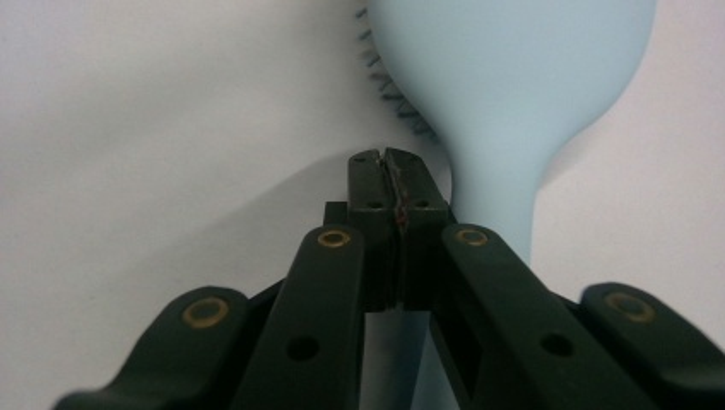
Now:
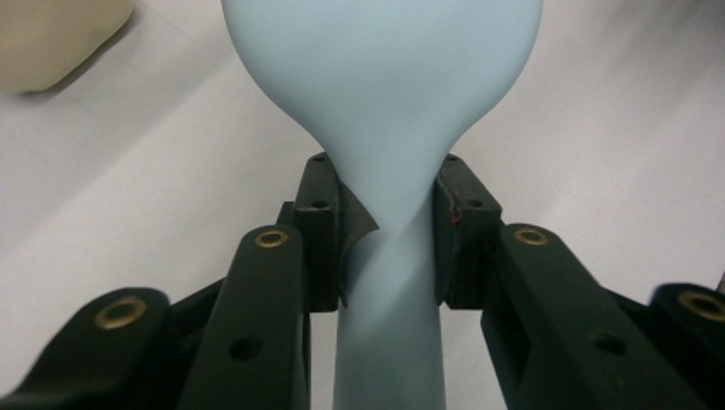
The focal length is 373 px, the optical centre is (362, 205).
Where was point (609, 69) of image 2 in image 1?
out of view
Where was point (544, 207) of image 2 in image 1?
out of view
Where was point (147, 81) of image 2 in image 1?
out of view
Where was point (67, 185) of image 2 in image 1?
out of view
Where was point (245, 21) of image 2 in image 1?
moved
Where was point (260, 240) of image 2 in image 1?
on the gripper
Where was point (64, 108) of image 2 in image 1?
out of view
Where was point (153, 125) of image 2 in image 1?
out of view
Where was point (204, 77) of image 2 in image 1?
out of view
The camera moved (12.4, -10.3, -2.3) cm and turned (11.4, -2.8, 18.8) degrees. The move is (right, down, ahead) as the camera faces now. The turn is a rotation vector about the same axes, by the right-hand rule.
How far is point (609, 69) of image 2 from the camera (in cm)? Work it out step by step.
Match in image 1: out of view, so can't triangulate
Depth by eye ≈ 19.9 cm
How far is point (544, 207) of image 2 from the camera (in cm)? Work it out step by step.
Match in image 1: out of view, so can't triangulate
Depth by eye ≈ 17.5 cm
